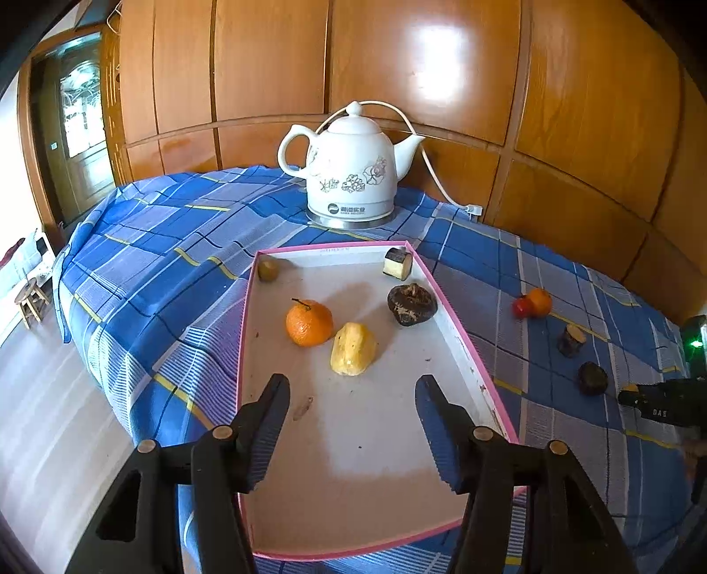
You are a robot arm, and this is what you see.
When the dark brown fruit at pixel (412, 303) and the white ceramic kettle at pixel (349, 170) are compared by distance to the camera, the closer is the dark brown fruit.
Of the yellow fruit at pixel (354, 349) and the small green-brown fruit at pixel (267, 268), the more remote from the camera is the small green-brown fruit.
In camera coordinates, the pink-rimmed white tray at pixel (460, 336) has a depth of 0.229 m.
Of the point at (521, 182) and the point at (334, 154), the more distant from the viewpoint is the point at (521, 182).
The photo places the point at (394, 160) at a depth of 0.372 m.
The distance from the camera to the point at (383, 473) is 0.163 m.
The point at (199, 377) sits 0.191 m from the camera.
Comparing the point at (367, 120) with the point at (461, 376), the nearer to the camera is the point at (461, 376).
